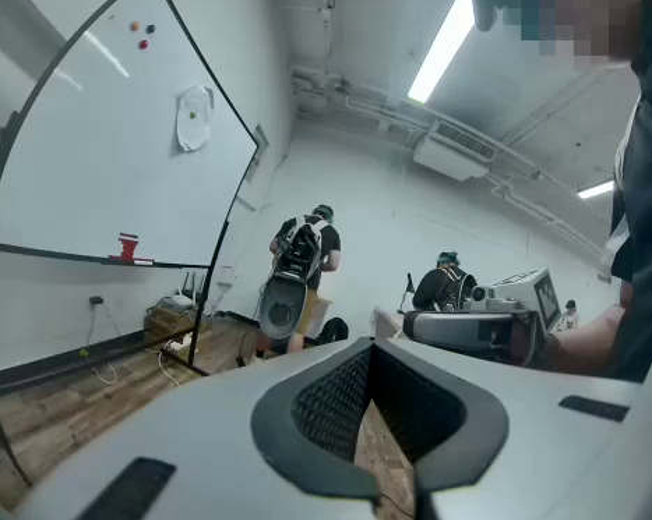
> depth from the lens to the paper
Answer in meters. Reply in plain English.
0.78 m from the camera.
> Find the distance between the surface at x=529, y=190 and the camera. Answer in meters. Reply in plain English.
Roughly 2.29 m from the viewpoint.
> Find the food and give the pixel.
The camera can't see the food from here.
